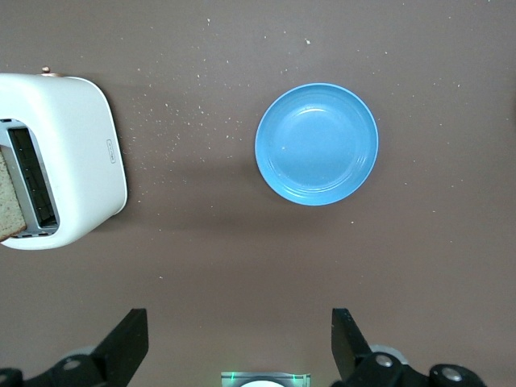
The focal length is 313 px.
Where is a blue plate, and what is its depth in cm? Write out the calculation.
Pixel: (316, 143)
Endpoints: (254, 144), (378, 144)
Apparent span = 378 - 254 = 124 px
Real span ≈ 19.8 cm
Depth = focal length · real span / apparent span = 313 · 19.8 / 124 = 50.0 cm
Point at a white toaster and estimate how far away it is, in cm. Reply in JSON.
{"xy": [77, 154], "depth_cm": 40.5}
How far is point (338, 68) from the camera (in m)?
0.490
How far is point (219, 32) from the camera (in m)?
0.477
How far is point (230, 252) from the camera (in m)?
0.590
